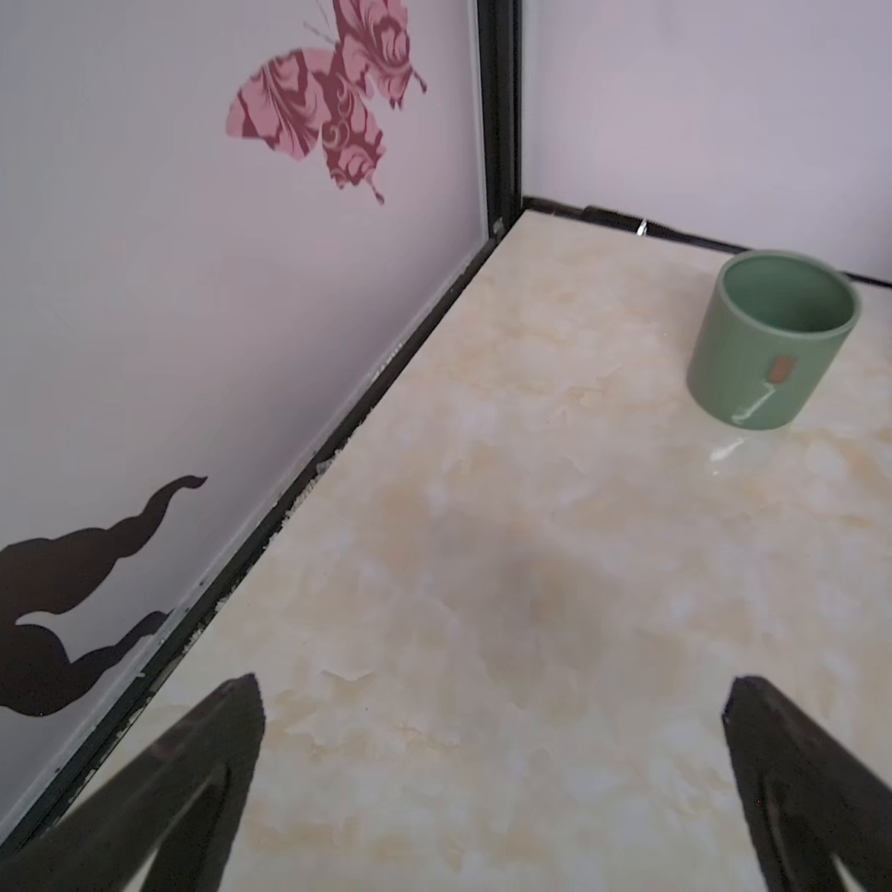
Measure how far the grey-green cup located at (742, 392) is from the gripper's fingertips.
Roughly 28.0 cm.
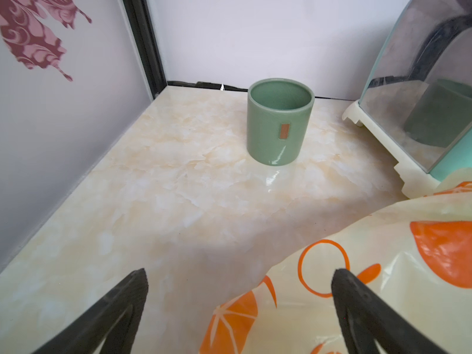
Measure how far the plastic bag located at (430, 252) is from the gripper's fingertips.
Roughly 11.2 cm.
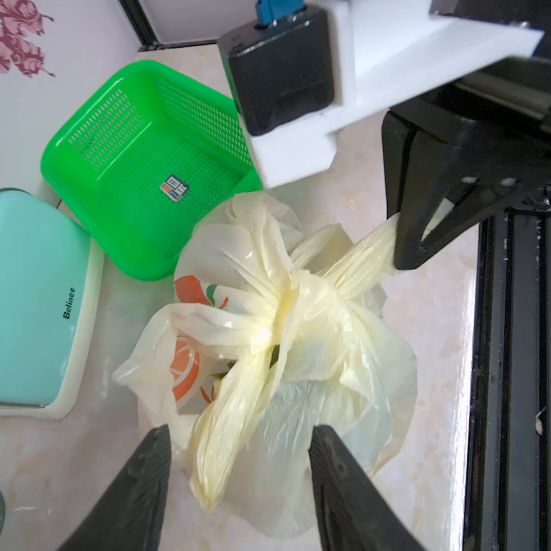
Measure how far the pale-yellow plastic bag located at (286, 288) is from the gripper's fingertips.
Roughly 7.3 cm.
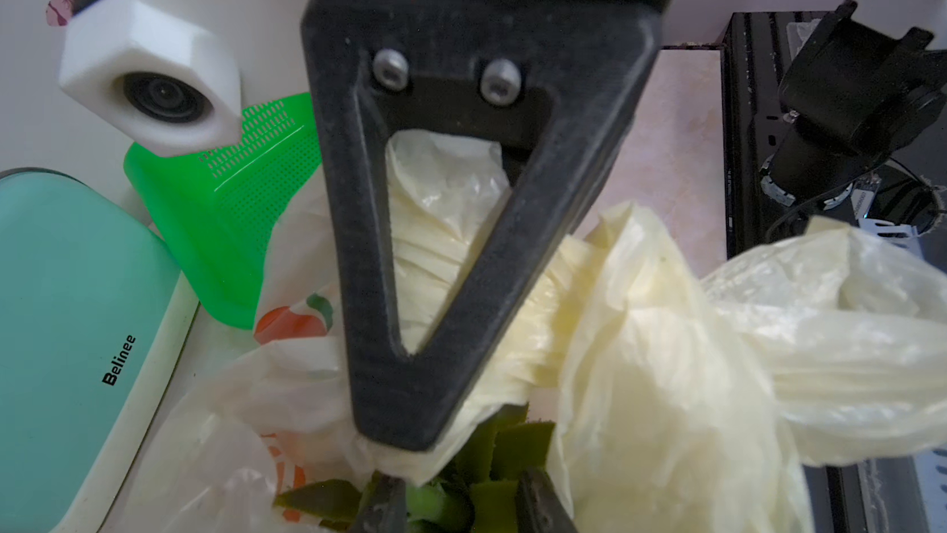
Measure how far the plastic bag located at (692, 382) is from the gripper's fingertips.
Roughly 5.9 cm.
